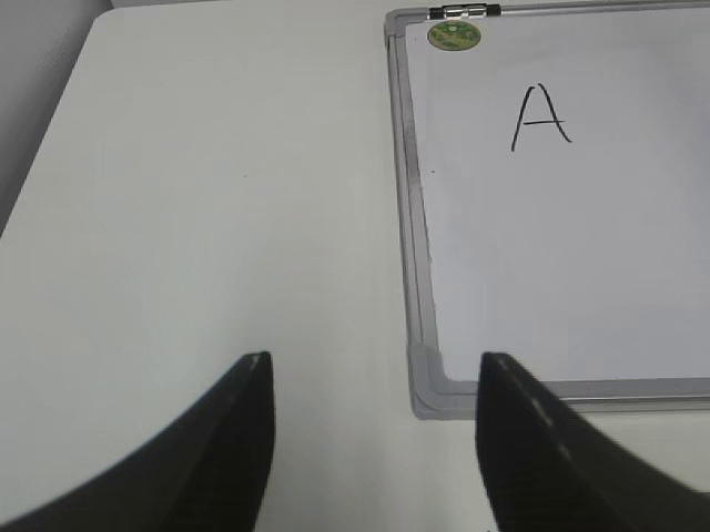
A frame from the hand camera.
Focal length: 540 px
Find the distance between the spot at x=518, y=458 and the camera.
9.1 centimetres
Please report the distance between the lens and the spot at x=193, y=469.
7.5 centimetres
Find the distance between the spot at x=325, y=166 and the camera.
47.8 centimetres
Using depth, how far is the spot at x=655, y=64 from the spot at x=325, y=166?
33.8 centimetres
Quick one: depth of the spot at x=706, y=38?
55.7 centimetres
